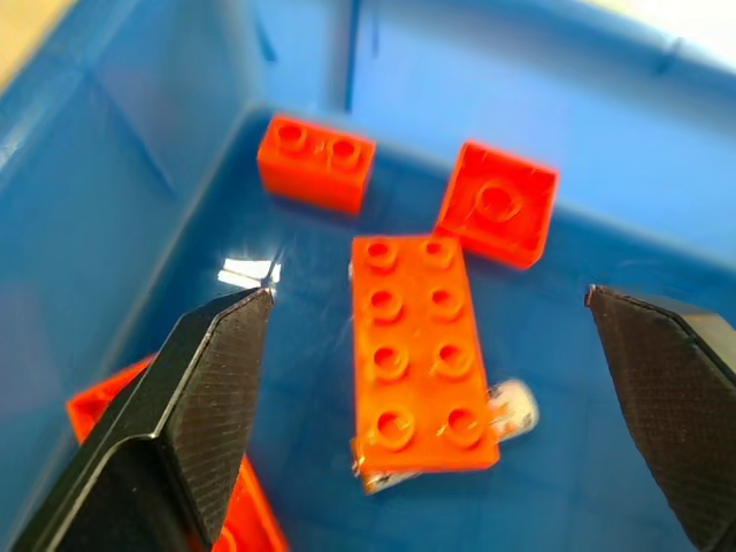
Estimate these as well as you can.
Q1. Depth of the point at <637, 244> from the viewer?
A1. About 165 mm from the camera.

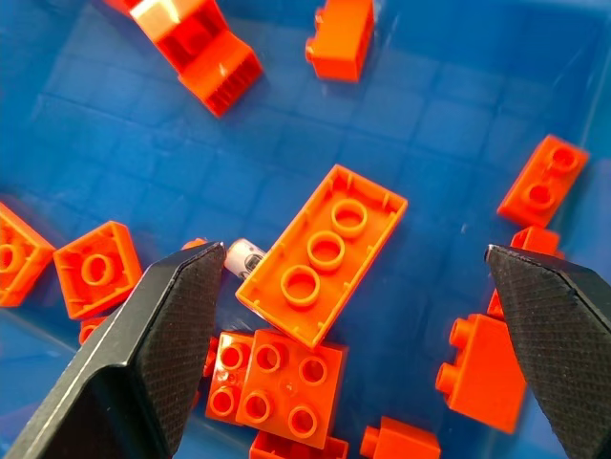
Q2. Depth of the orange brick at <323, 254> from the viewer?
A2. About 133 mm from the camera.

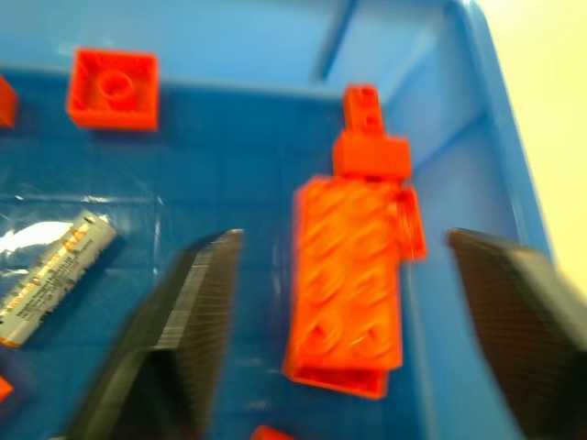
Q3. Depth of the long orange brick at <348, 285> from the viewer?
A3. About 129 mm from the camera.

